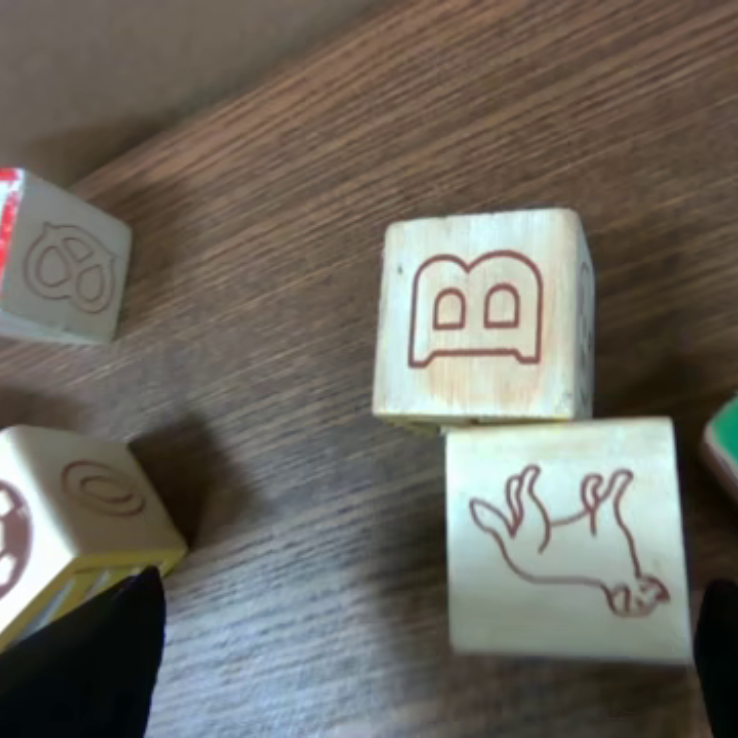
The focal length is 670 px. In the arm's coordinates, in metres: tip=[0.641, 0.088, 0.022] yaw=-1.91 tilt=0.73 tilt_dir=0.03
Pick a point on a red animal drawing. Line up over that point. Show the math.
Red animal drawing: pixel (570, 538)
Spot straight below the gripper: (469, 597)
Error right in the image: about 0.022 m
Error up in the image: about 0.011 m
Image right, in the arm's axes = (cos(yaw), sin(yaw)) = (cos(-1.91), sin(-1.91)) = (-0.333, -0.943)
Image up, in the arm's axes = (-sin(yaw), cos(yaw)) = (0.943, -0.333)
Move = error right * image right + error up * image up = 0.022 * (-0.333, -0.943) + 0.011 * (0.943, -0.333) = (0.003, -0.024) m
New position = tip + move = (0.641, 0.088) + (0.003, -0.024) = (0.644, 0.064) m
Distance to move = sqrt(0.003^2 + (-0.024)^2) = 0.024 m
Lined up already (within 0.02 m)? 0.024 >= 0.02, so no
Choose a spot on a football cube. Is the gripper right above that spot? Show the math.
Football cube: pixel (50, 527)
Spot straight below the gripper: (469, 597)
Error right in the image: about -0.065 m
Error up in the image: about 0.011 m
Image right, in the arm's axes = (cos(yaw), sin(yaw)) = (cos(-1.91), sin(-1.91)) = (-0.333, -0.943)
Image up, in the arm's axes = (-sin(yaw), cos(yaw)) = (0.943, -0.333)
Move = error right * image right + error up * image up = -0.065 * (-0.333, -0.943) + 0.011 * (0.943, -0.333) = (0.032, 0.058) m
New position = tip + move = (0.641, 0.088) + (0.032, 0.058) = (0.673, 0.146) m
Distance to move = sqrt(0.032^2 + 0.058^2) = 0.066 m
Lined up (within 0.02 m)? 0.066 >= 0.02, so no
